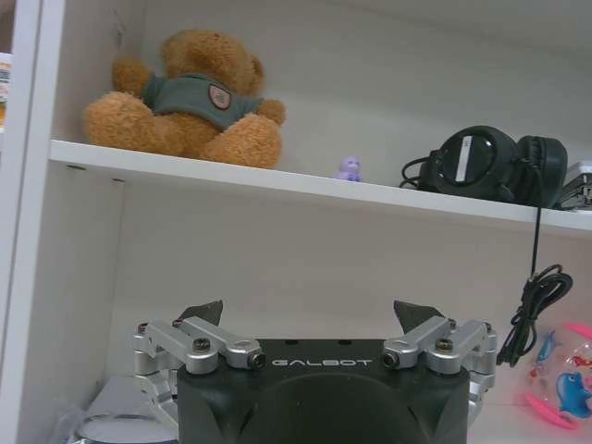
Prompt: In three-dimensional space, how far apart are the surface at (203, 152) and the surface at (234, 57)?
Response: approx. 5.7 inches

Prompt: Guess how far the surface at (203, 152) is from the lens.
Response: approx. 17.1 inches

Prompt: between the surface at (234, 57) and the surface at (296, 126) which is further from camera
Response: the surface at (296, 126)

Prompt: Tell me the distance between the camera and the surface at (164, 292).
Response: approx. 22.6 inches

Prompt: I want to know how far the surface at (228, 283) is from the camera.
Response: approx. 23.2 inches

Prompt: Depth estimate for the surface at (387, 170), please.
Response: approx. 24.7 inches

